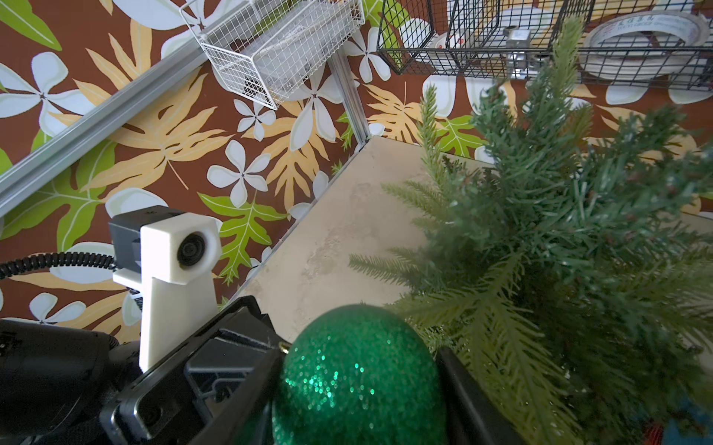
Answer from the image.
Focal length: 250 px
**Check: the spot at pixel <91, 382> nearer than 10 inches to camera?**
yes

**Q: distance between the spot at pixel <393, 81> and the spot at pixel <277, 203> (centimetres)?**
42.0

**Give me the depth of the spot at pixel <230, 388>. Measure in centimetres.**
14.2

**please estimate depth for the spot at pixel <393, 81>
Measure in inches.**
24.3

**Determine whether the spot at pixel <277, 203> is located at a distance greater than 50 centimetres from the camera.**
yes

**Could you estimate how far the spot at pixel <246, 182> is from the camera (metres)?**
0.602

